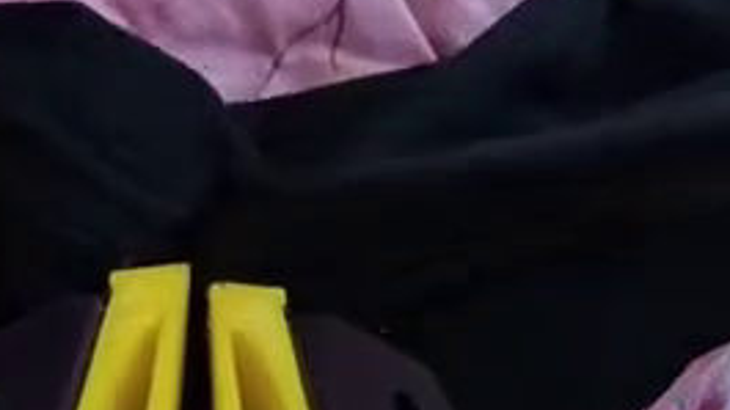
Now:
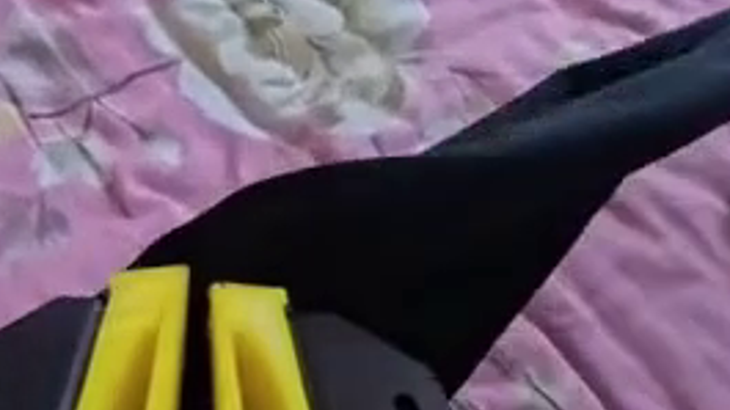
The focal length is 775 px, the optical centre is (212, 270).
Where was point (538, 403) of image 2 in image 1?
out of view
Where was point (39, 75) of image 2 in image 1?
out of view
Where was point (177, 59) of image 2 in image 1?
out of view
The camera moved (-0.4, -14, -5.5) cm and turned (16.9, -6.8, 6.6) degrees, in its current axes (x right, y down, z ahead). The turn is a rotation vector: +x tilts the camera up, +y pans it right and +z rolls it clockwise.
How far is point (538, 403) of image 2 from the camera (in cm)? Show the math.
Same point in image 1: out of view, so can't triangulate
Estimated depth ≈ 36.4 cm
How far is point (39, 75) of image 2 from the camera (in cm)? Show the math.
Same point in image 1: out of view, so can't triangulate
Estimated depth ≈ 45.8 cm
